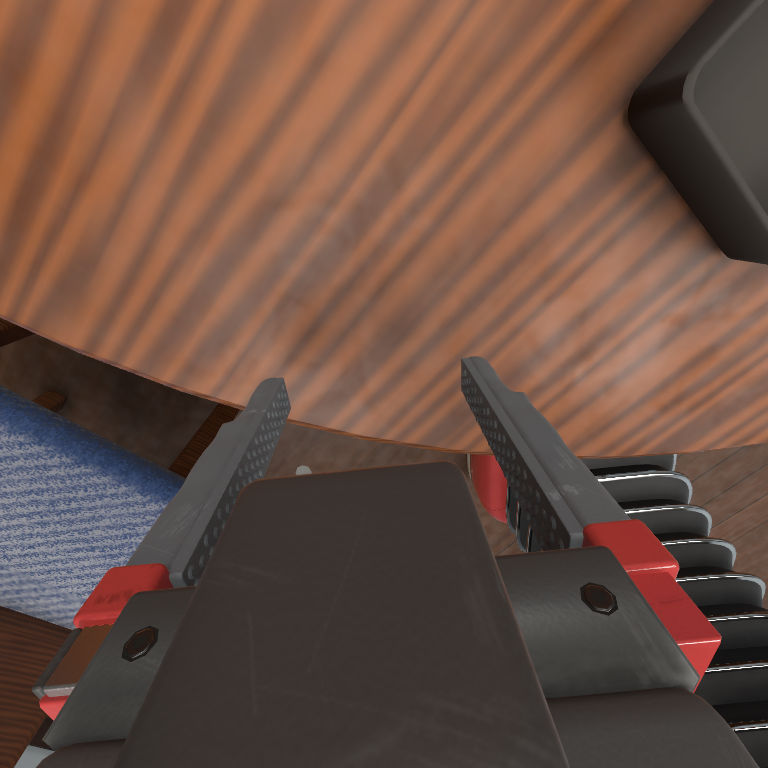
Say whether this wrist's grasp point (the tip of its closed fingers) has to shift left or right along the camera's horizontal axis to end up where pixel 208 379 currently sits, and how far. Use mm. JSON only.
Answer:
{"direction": "left", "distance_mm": 93}

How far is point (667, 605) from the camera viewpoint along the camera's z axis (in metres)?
0.061

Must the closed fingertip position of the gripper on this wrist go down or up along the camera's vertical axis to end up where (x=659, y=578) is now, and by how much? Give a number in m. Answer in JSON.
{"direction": "down", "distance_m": 0.035}

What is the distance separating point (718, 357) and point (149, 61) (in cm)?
30.9

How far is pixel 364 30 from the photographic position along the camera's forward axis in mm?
138

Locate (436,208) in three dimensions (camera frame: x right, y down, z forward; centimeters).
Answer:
(2.4, -8.1, 16.6)

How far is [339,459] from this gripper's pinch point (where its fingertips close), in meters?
1.054

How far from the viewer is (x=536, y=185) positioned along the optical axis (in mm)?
164

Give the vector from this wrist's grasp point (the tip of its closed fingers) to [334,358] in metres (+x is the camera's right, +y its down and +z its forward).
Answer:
(-0.023, -0.014, 0.029)

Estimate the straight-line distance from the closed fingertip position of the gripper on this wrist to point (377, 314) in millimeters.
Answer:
41

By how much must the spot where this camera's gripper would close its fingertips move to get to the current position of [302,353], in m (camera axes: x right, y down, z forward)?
(-0.040, -0.016, 0.027)

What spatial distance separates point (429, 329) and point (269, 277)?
0.279 feet

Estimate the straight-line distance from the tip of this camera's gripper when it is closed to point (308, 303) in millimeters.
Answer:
55

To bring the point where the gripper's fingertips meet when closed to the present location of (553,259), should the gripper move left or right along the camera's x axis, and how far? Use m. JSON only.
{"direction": "right", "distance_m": 0.088}

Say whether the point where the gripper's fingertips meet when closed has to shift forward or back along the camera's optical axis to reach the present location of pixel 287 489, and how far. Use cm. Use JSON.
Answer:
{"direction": "back", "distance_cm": 12.1}

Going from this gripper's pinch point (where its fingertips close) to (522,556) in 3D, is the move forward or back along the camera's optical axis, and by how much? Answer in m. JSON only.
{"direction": "back", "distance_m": 0.109}

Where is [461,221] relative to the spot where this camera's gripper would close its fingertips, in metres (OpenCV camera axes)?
(0.041, -0.076, 0.001)

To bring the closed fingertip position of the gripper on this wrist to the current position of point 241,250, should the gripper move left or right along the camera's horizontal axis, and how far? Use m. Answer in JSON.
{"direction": "left", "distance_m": 0.063}

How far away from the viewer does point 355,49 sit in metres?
0.141

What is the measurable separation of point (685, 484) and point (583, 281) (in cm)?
81.8
